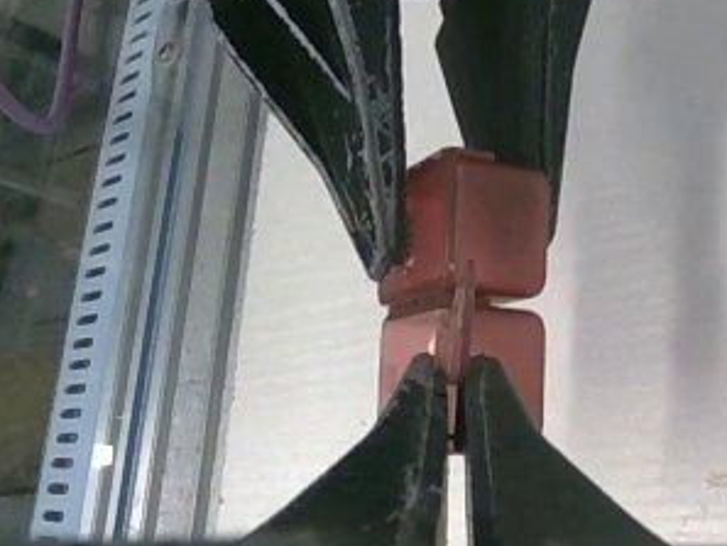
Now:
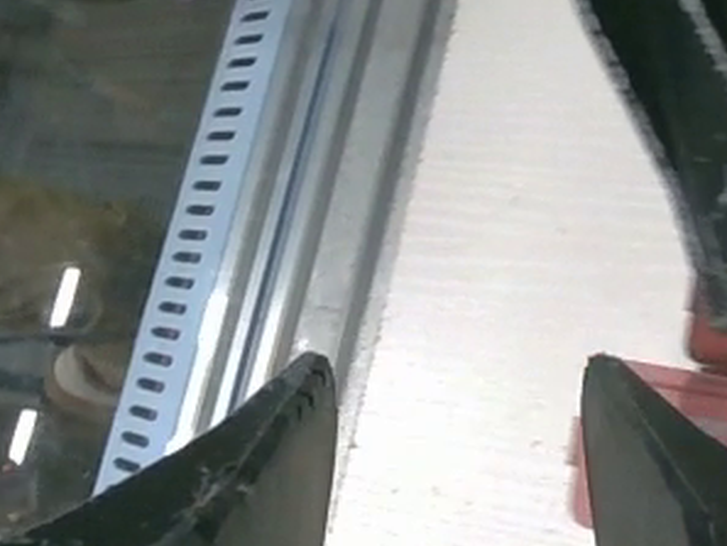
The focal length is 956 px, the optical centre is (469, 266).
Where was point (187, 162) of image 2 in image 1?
[75, 284]
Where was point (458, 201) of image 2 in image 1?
[287, 260]
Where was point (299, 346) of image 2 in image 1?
[174, 422]
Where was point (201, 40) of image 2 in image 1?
[81, 170]
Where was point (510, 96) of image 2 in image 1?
hidden
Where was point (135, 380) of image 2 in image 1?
[46, 488]
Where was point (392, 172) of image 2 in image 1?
[234, 247]
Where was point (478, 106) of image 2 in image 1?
[295, 173]
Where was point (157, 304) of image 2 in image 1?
[59, 414]
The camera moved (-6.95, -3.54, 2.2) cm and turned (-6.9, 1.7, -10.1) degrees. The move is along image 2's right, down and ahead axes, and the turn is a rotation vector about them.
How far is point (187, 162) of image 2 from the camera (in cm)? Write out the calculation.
Match in image 1: (75, 284)
Lens distortion: small
Corrected for the turn = (75, 284) rotated by (6.9, -1.7, 10.1) degrees = (51, 95)
Shift in x = 51 - 187 = -136 px
Pixels from centre = 51 - 469 = -418 px
Depth = (focal length * move right - pixels from centre * move ahead) / shift = (956 * (-6.95) - (-418) * 2.2) / (-136) = (-6644.2 - (-919.6)) / (-136) = -5724.6 / (-136) = 42.1 cm
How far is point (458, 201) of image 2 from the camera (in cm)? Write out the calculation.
Match in image 1: (287, 260)
Lens distortion: small
Corrected for the turn = (287, 260) rotated by (6.9, -1.7, 10.1) degrees = (270, 109)
Shift in x = 270 - 458 = -188 px
Pixels from centre = 270 - 469 = -199 px
Depth = (focal length * move right - pixels from centre * move ahead) / shift = (956 * (-6.95) - (-199) * 2.2) / (-188) = (-6644.2 - (-437.8)) / (-188) = -6206.4 / (-188) = 33.0 cm
